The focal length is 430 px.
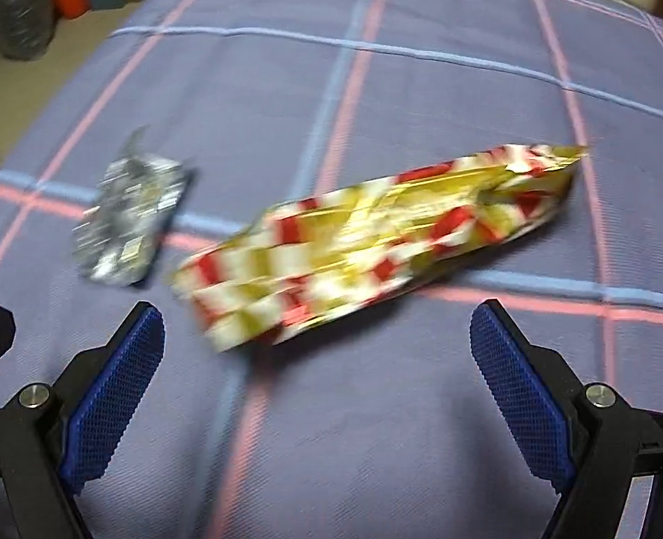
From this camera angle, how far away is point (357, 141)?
0.221 m

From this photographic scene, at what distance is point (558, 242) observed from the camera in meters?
0.193

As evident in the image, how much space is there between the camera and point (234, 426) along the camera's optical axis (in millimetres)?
155

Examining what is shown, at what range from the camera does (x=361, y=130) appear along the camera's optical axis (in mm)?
225

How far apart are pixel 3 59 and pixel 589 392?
8.219 feet

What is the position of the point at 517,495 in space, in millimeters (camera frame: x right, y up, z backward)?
(72, -91, -141)

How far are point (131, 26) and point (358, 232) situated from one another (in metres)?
0.271

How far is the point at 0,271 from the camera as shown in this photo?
180mm

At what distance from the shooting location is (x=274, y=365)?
6.57 inches

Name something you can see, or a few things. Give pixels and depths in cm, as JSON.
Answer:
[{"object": "snack bag", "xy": [374, 239], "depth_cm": 16.9}, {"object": "silver wrapper", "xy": [132, 220], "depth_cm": 18.8}]

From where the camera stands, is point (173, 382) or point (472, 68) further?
point (472, 68)

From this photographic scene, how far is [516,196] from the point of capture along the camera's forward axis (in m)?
0.174

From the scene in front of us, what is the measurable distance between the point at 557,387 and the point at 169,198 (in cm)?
18.2

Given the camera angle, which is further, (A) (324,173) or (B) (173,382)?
(A) (324,173)

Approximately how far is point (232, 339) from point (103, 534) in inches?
4.10

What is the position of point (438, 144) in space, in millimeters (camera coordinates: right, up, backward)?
(59, 66, -221)

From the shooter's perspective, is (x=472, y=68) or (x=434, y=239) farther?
(x=472, y=68)

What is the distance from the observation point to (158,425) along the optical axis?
0.503 ft
